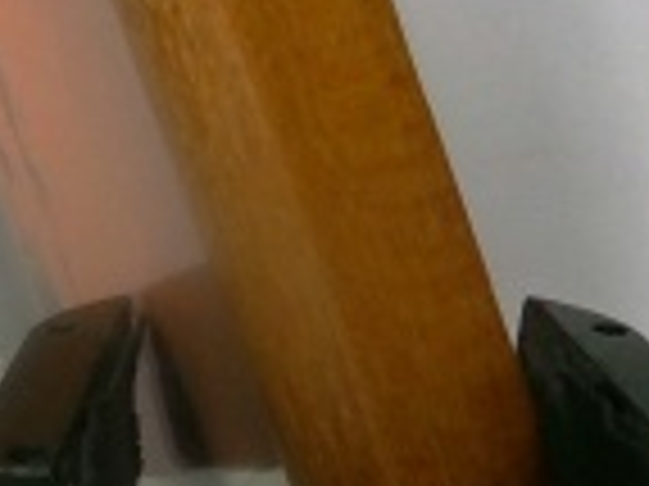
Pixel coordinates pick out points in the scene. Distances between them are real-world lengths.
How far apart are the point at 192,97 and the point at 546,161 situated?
0.462ft

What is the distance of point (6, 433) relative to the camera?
7.6 centimetres

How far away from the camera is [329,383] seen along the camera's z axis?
0.267 feet

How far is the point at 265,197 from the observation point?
8.1cm

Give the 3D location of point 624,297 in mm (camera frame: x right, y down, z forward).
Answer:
(62, 12, 212)

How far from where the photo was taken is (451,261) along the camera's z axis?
0.087m

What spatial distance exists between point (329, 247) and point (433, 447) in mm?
19

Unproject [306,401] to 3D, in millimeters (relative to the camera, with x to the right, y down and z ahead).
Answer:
(-2, 13, 82)

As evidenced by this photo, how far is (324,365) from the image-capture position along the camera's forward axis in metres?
0.081

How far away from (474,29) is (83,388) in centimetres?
14.7

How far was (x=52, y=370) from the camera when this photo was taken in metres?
0.087

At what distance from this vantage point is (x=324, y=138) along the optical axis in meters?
0.083

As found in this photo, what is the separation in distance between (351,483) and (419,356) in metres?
0.012

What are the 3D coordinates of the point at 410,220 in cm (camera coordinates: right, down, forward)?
(0.7, -0.2, 8.6)

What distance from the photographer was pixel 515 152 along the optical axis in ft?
0.686

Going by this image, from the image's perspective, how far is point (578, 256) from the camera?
0.690 ft
